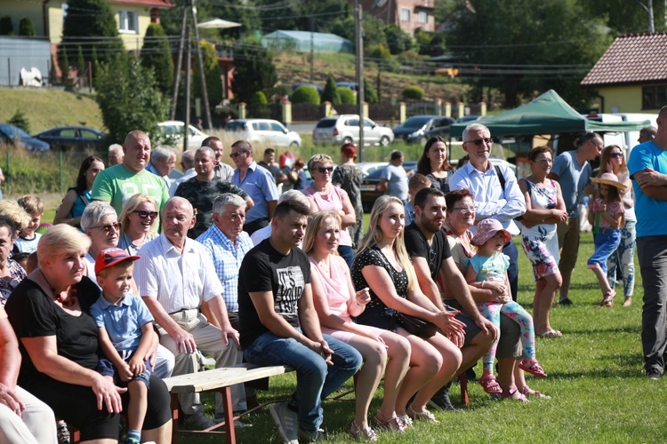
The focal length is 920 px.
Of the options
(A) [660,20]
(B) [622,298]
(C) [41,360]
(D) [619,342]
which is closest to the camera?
(C) [41,360]

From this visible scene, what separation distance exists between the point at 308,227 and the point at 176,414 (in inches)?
65.5

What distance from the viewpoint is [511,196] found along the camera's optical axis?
26.9ft

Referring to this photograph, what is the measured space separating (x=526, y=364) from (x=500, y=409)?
0.76 meters

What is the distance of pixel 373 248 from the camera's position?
21.6ft

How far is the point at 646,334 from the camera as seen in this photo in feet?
24.4

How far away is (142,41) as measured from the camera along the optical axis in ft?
191

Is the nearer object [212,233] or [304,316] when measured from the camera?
[304,316]

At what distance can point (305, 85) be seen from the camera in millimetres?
58906

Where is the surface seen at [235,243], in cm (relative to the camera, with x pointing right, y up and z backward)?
(-78, -17, -729)

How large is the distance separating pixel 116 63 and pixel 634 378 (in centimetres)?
2689

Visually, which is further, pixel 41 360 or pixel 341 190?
pixel 341 190

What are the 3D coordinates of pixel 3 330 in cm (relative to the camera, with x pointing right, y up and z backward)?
(-167, -55, -462)

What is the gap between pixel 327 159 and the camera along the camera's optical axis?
9.64 metres

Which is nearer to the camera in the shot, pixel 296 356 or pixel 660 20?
pixel 296 356

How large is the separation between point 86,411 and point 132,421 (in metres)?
0.28

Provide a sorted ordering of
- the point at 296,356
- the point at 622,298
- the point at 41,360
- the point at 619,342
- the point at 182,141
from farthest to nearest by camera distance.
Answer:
1. the point at 182,141
2. the point at 622,298
3. the point at 619,342
4. the point at 296,356
5. the point at 41,360

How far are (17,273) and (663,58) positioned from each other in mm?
35996

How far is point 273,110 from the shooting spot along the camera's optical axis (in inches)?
2114

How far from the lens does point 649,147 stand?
7438mm

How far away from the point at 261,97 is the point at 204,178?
4724 cm

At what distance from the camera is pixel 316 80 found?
73.0 meters

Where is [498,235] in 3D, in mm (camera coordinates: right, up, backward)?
(1283, -107, -7117)
